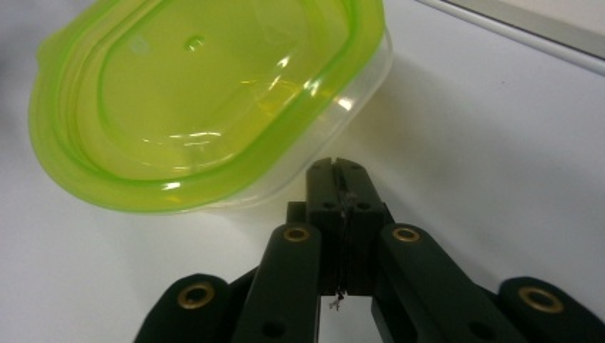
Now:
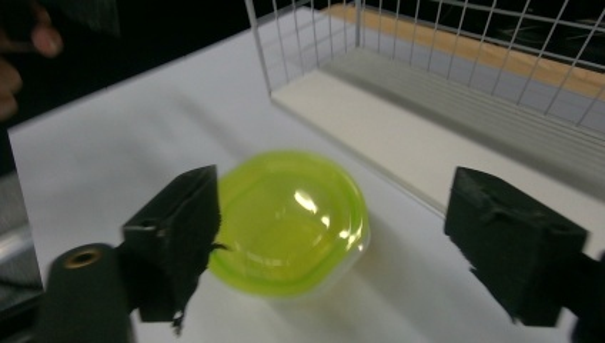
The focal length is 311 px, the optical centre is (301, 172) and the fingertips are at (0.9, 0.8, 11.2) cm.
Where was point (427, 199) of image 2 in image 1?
[499, 11]
